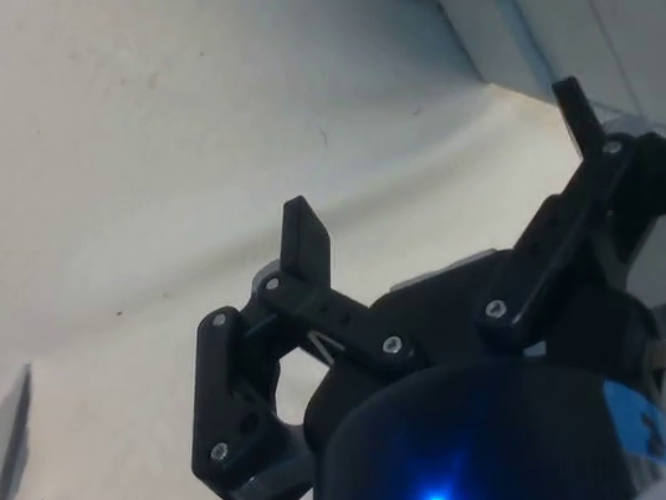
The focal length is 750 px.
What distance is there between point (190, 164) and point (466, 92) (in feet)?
0.734

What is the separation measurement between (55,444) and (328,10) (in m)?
0.372

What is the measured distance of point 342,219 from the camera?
0.594 metres

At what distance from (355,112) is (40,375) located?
29.6 cm

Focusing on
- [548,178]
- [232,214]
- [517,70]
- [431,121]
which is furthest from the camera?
[548,178]

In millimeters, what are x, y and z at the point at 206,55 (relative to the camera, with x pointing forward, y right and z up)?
(505, -84, 129)

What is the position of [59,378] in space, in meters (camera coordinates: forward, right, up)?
(0.546, -0.197, -0.093)

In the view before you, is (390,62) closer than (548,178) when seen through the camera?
Yes

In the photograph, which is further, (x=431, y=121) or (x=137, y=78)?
(x=431, y=121)

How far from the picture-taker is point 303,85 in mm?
539

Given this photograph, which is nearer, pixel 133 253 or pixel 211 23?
pixel 211 23

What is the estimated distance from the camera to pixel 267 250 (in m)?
0.576

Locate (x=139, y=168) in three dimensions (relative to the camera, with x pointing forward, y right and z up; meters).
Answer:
(0.514, -0.131, 0.055)

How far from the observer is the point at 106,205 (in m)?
0.515

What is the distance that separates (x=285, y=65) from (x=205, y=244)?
0.140 metres

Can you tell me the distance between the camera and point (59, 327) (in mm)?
533

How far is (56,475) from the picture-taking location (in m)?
0.573

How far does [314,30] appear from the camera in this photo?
20.77 inches

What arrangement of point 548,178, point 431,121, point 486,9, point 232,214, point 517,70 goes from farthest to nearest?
1. point 548,178
2. point 431,121
3. point 232,214
4. point 517,70
5. point 486,9

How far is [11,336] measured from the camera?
52.1 centimetres

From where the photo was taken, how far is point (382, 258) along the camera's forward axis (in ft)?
2.043

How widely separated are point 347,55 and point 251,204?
127 millimetres

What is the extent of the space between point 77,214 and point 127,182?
0.128 feet
